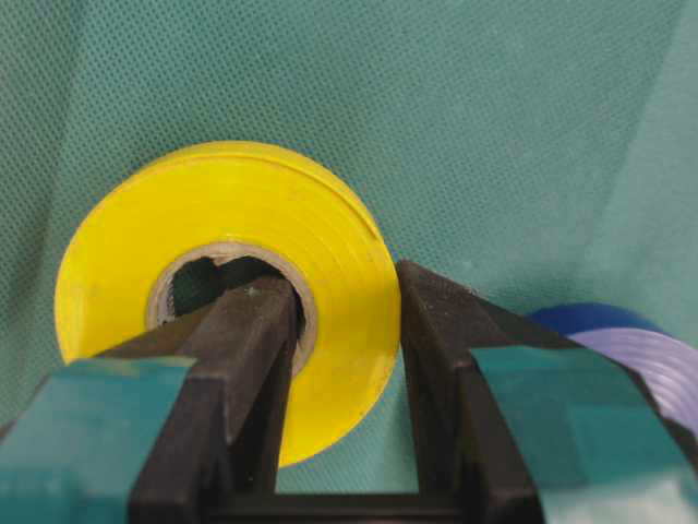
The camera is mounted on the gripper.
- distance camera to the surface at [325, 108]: 16 centimeters.
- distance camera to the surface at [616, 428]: 8 centimeters.
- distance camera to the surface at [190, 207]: 13 centimeters.
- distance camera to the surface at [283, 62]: 16 centimeters.
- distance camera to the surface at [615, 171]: 17 centimeters.
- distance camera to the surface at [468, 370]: 9 centimeters.
